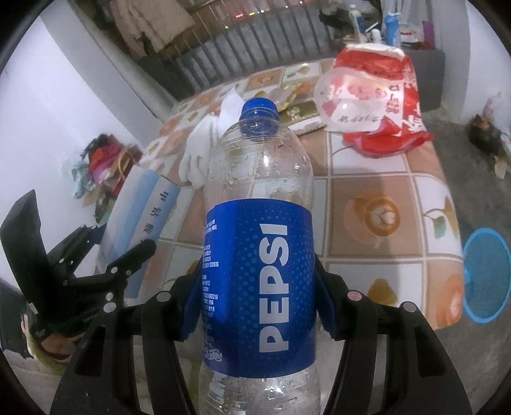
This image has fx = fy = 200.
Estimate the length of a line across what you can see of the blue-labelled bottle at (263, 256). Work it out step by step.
True size ≈ 5.5 cm
Endpoints: (203, 256), (314, 256)
Size in pixels = 314 − 203 = 111 px
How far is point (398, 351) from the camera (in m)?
0.046
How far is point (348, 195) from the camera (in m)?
0.187
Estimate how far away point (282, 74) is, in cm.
39.6
